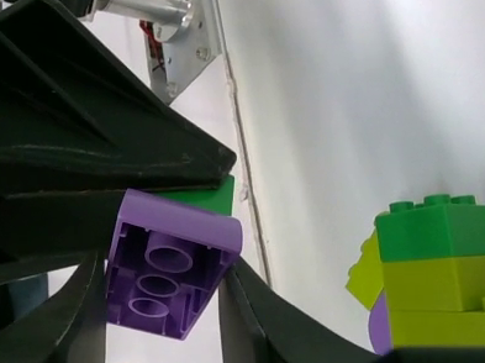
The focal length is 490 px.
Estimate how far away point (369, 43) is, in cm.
28.0
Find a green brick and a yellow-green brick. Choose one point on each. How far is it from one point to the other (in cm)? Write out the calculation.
Green brick: pixel (444, 226), depth ≈ 17.4 cm
Yellow-green brick: pixel (453, 284), depth ≈ 17.0 cm
Gap across the image ≈ 2.0 cm
Depth gap = 17.4 - 17.0 = 0.4 cm
Distance = sqrt(gap across the image^2 + depth gap^2) = sqrt(2.0^2 + 0.4^2) = 2.0 cm
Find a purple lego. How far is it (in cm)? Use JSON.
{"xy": [173, 253], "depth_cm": 13.6}
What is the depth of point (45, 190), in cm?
13.0
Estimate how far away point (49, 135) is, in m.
0.134
